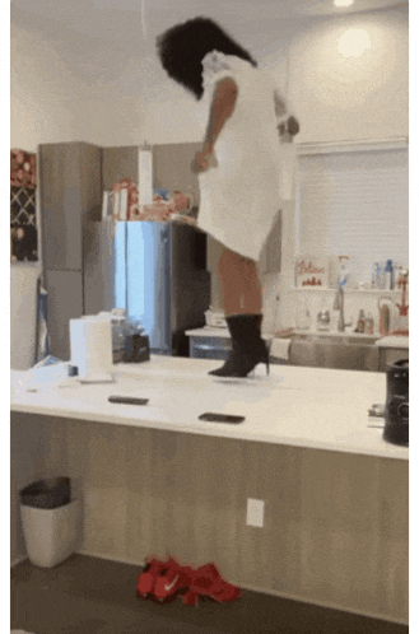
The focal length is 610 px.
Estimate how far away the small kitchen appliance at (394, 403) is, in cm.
148.4
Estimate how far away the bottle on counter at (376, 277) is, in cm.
430.9
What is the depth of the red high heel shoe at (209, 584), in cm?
228.3
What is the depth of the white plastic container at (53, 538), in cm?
247.9
